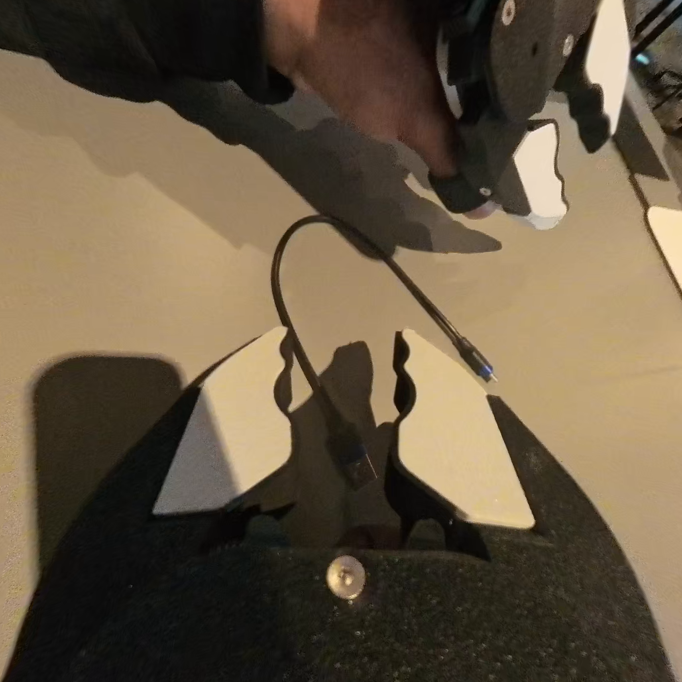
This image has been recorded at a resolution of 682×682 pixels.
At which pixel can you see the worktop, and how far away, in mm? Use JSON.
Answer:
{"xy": [127, 258], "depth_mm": 142}

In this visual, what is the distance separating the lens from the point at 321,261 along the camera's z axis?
179 mm

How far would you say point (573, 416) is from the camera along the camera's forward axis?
0.215 meters

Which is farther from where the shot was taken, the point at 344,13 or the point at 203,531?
the point at 344,13

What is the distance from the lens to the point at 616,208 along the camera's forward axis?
13.38 inches

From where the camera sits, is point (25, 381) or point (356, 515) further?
point (356, 515)

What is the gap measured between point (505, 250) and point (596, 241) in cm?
13.0

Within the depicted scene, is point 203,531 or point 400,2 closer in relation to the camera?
point 203,531

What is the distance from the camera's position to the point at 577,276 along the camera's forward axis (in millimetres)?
272

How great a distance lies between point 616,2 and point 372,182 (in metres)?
0.127

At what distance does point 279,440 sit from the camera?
0.075 m

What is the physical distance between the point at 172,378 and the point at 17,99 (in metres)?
0.142

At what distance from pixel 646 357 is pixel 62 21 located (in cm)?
42.7

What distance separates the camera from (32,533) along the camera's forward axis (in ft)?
0.337

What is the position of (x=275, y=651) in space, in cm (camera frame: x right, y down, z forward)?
(-0.8, 4.0, 4.0)

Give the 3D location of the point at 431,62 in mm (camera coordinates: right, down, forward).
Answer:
(37, -112, 133)

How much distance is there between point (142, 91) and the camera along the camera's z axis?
17.1cm

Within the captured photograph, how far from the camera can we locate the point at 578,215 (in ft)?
0.999
